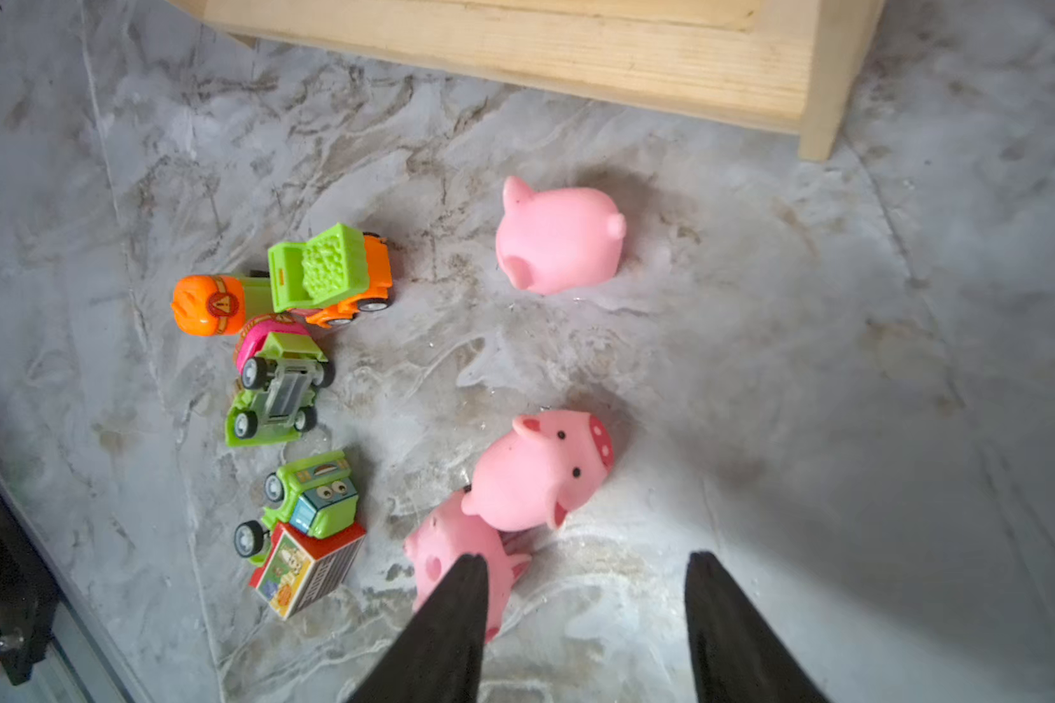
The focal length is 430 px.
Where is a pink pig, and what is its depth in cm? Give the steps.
Pixel: (560, 233)
Edge pixels: (496, 230), (621, 250)
Apparent size = sqrt((621 - 496)^2 + (250 - 230)^2) = 127 px
Actual size ≈ 4.1 cm
Depth = focal length * actual size / apparent size = 430 * 4.1 / 127 = 13.9 cm
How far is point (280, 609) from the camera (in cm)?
16.7
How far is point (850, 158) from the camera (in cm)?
12.3
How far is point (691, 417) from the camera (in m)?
0.137
